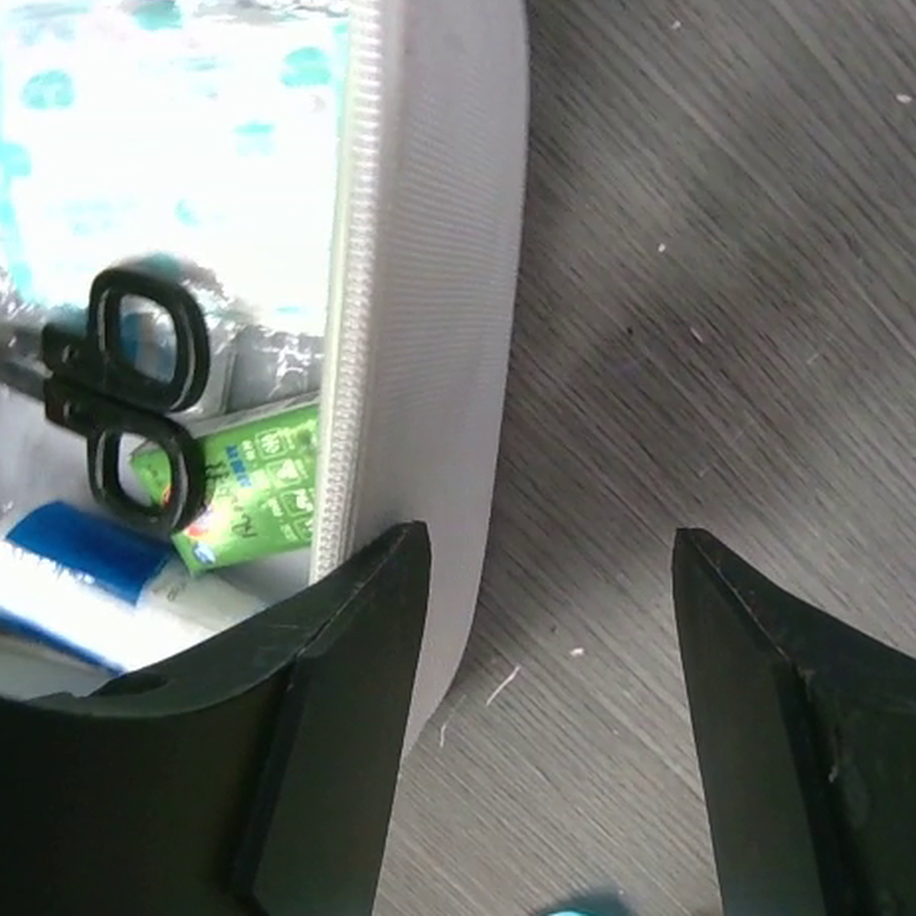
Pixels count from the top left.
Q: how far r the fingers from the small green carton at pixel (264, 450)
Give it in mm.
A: 75 mm
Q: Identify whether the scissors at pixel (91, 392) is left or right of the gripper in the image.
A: Left
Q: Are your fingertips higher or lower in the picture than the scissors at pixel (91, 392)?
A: Lower
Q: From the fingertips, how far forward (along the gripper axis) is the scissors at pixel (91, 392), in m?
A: 0.05 m
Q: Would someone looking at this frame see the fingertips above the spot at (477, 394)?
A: No
